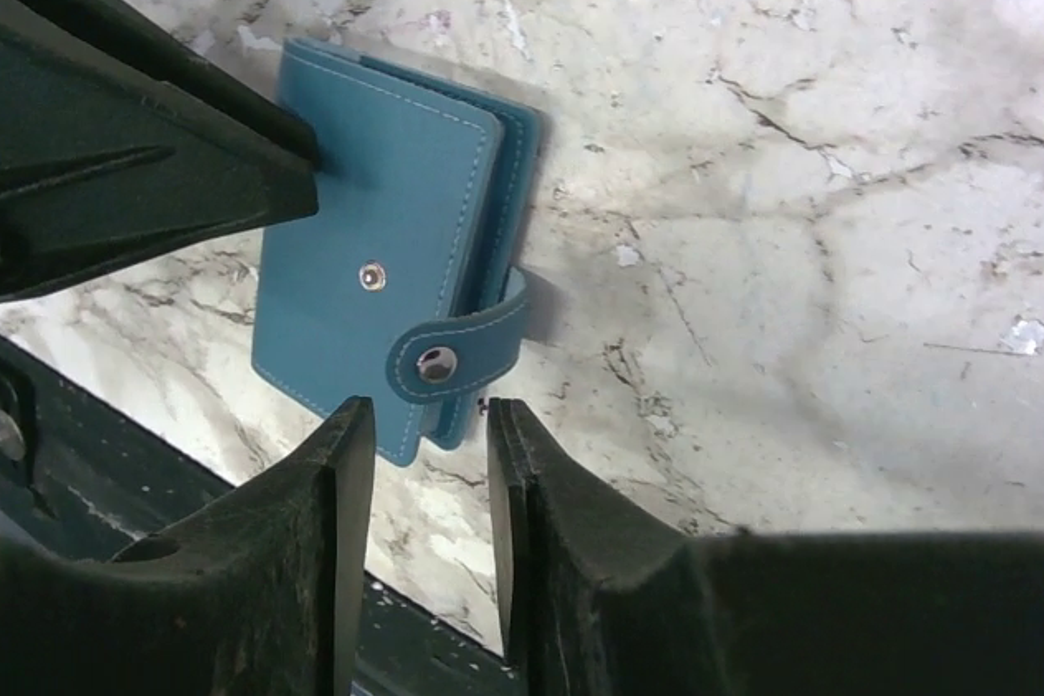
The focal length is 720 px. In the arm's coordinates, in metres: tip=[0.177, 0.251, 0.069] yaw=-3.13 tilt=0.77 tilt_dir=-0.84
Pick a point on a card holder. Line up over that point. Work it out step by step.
Card holder: at (390, 293)
Where the gripper would land: (516, 356)
Offset right in the image ≈ -0.040 m
Offset up in the image ≈ 0.010 m
Image right, in the arm's axes = (cos(yaw), sin(yaw)) = (cos(-3.13), sin(-3.13)) = (-1.000, -0.012)
Image up, in the arm's axes = (-sin(yaw), cos(yaw)) = (0.012, -1.000)
Move = offset right · image right + offset up · image up = -0.040 · (-1.000, -0.012) + 0.010 · (0.012, -1.000) = (0.040, -0.010) m
New position = tip + move = (0.177, 0.251) + (0.040, -0.010) = (0.217, 0.241) m
Distance to move = √(0.040² + (-0.010)²) = 0.041 m
Already lined up (within 0.02 m)? 0.041 ≥ 0.02, so no
